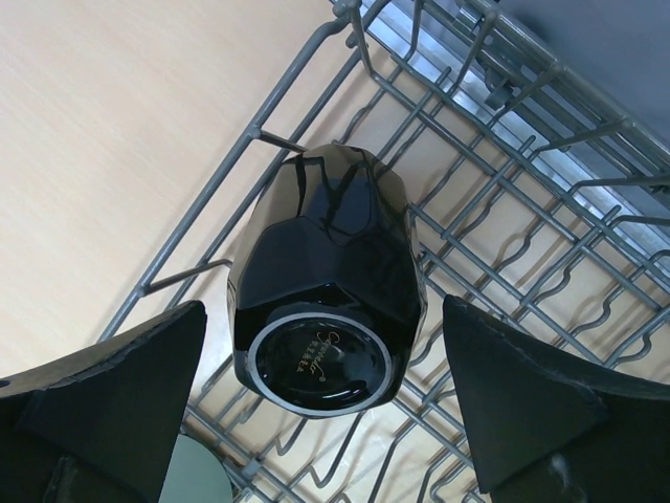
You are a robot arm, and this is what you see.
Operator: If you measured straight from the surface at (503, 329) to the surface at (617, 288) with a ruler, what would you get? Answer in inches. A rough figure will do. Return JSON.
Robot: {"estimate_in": 7}
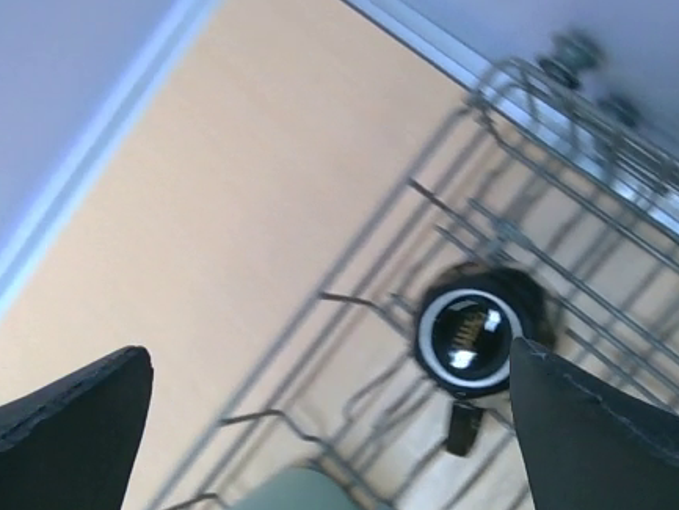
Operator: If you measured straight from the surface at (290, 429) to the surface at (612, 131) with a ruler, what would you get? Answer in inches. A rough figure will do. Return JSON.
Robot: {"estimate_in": 12}
